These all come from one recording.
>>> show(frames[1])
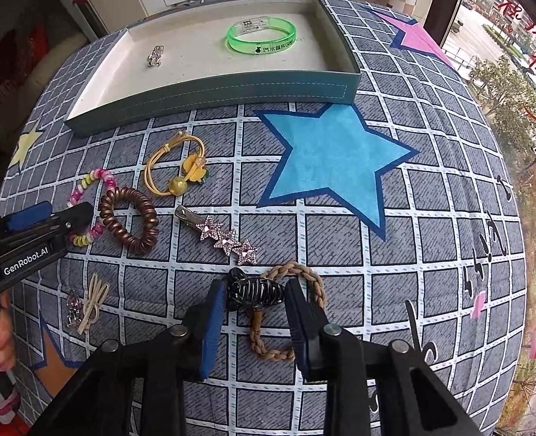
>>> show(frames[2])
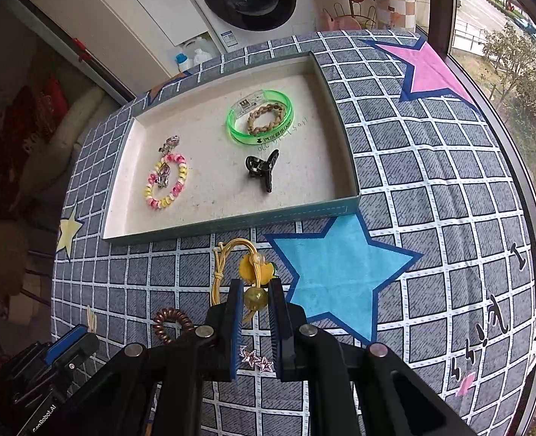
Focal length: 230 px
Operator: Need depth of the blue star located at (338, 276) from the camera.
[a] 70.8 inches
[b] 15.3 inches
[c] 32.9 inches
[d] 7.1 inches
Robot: [d]
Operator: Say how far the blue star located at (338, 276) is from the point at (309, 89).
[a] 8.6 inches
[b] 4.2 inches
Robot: [a]
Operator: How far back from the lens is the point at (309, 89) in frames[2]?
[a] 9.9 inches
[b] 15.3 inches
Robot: [a]
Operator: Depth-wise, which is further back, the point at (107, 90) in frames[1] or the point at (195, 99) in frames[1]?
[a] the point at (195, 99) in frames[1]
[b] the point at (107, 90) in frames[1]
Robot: [b]
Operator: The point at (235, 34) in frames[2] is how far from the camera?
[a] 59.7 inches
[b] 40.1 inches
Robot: [b]
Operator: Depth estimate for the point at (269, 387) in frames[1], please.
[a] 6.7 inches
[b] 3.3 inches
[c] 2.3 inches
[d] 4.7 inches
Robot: [d]
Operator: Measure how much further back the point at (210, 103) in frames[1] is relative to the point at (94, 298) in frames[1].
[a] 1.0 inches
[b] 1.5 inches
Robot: [b]
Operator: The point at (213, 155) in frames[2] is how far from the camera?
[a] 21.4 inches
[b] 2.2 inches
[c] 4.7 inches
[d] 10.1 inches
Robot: [d]
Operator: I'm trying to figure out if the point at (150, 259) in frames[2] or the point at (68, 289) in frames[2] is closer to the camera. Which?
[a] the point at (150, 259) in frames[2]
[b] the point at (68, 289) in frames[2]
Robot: [a]
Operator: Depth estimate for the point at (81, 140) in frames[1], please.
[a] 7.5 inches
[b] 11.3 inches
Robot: [a]
